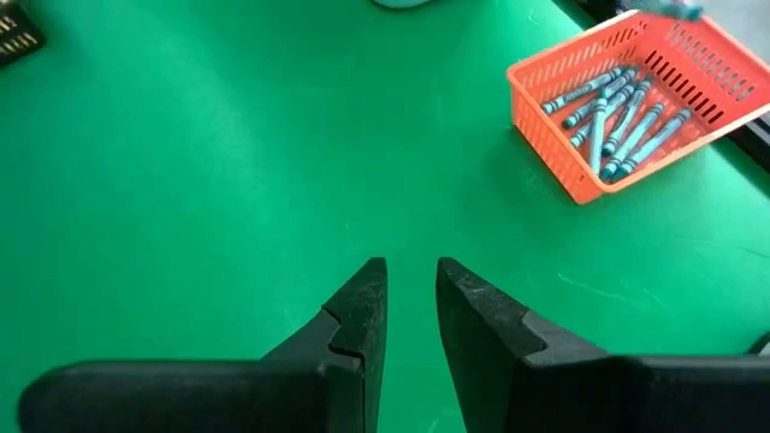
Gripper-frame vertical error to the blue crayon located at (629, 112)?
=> 23 mm up
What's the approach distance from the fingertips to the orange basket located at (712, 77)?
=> 210 mm
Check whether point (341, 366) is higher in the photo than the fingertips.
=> no
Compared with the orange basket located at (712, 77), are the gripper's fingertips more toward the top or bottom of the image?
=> bottom
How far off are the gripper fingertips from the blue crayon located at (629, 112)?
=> 291 mm
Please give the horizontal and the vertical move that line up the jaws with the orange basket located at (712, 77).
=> 236 mm to the right and 50 mm up
